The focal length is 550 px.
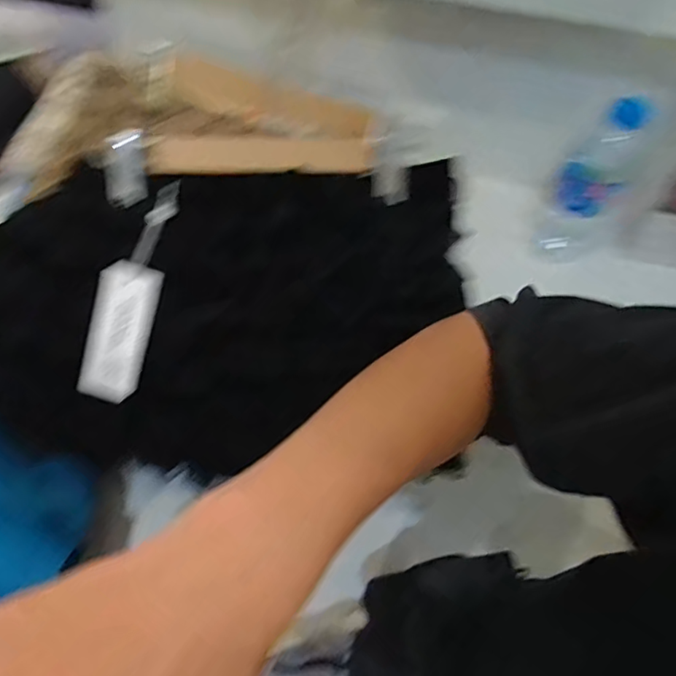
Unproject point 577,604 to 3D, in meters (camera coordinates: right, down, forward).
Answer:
(0.201, 0.225, 0.456)

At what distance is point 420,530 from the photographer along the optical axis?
2.393 feet

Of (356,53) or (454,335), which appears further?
(356,53)

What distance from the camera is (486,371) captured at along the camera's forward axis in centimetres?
31.7

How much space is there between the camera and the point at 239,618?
183 millimetres

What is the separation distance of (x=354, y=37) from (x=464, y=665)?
2.056ft

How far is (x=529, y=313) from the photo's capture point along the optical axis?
1.077 ft

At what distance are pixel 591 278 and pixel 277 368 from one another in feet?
1.222

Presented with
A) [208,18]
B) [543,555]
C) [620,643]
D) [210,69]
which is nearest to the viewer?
[620,643]

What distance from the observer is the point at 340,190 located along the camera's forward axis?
0.530 m

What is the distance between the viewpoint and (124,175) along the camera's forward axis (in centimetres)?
51.0

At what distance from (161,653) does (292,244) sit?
37.8 centimetres

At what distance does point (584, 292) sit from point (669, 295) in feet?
0.311

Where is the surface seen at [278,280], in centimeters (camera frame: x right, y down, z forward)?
(-5.5, -5.0, 49.4)

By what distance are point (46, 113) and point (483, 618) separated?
0.666 metres

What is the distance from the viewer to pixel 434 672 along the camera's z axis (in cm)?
45.7

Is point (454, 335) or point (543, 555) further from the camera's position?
point (543, 555)

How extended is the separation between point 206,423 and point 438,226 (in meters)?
0.295

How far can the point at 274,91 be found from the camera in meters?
0.520

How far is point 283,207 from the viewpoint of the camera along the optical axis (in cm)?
50.5

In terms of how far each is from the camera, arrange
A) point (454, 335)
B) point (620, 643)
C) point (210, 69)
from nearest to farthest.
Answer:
point (454, 335) < point (620, 643) < point (210, 69)

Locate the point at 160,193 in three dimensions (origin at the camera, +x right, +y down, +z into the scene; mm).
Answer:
(-163, -131, 504)

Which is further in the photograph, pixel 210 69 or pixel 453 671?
pixel 210 69
